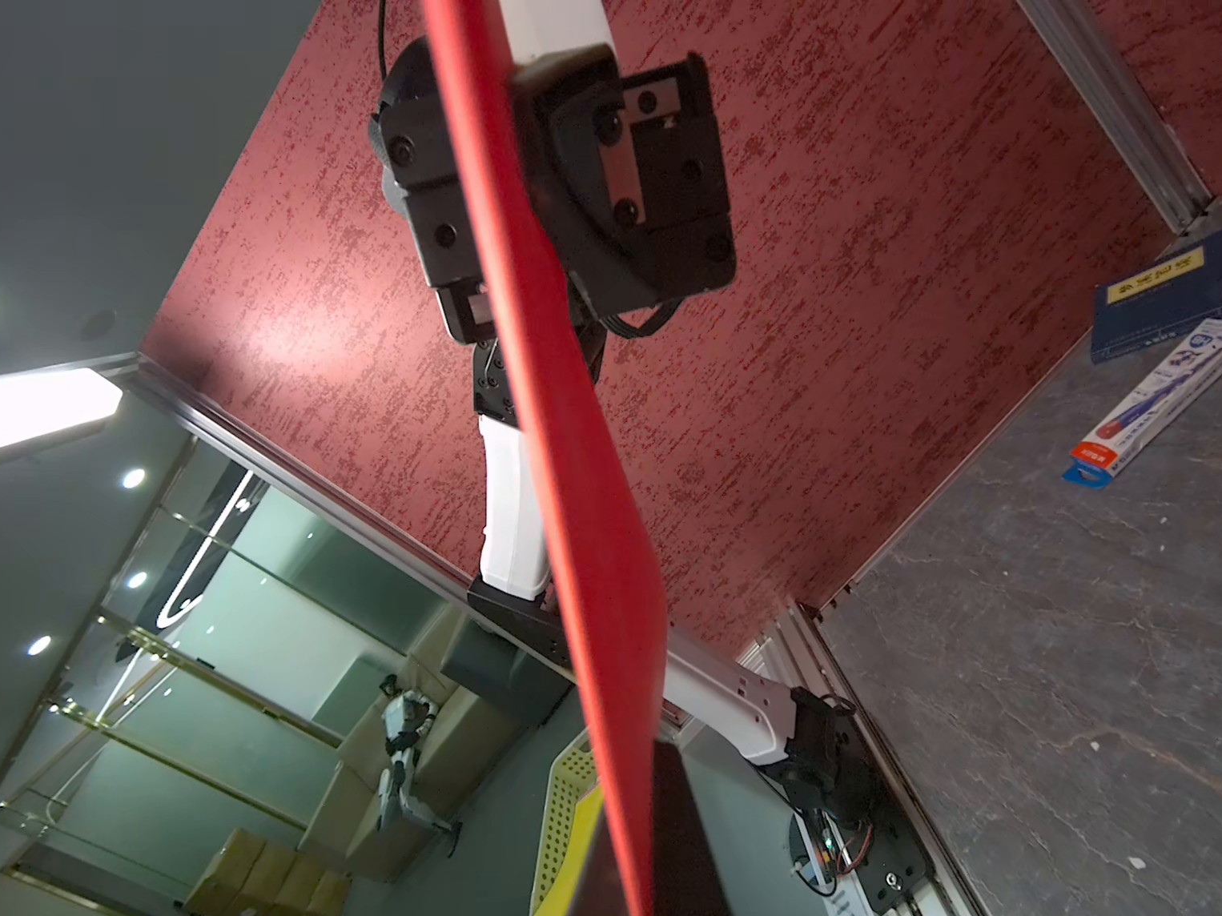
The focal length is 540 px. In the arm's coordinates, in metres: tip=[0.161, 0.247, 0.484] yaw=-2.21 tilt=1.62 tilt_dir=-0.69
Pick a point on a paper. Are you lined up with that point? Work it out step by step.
Paper: at (552, 417)
Spot straight below the gripper: below the picture
Error right in the picture ≈ 0.039 m
Error up in the picture ≈ -0.006 m, after correcting for the viewing angle (in raw pixels, the point is above the landing spot)
Picture right, in the arm's axes = (cos(yaw), sin(yaw)) = (cos(-2.21), sin(-2.21)) = (-0.597, -0.803)
Picture up, in the arm's axes = (-sin(yaw), cos(yaw)) = (0.803, -0.597)
Move = error right × picture right + error up × picture up = 0.039 × (-0.597, -0.803) + (-0.006) × (0.803, -0.597) = (-0.028, -0.028) m
New position = tip + move = (0.161, 0.247) + (-0.028, -0.028) = (0.133, 0.219) m
Distance to move = √((-0.028)² + (-0.028)²) = 0.040 m
Lined up (within 0.02 m)? 0.040 ≥ 0.02, so no
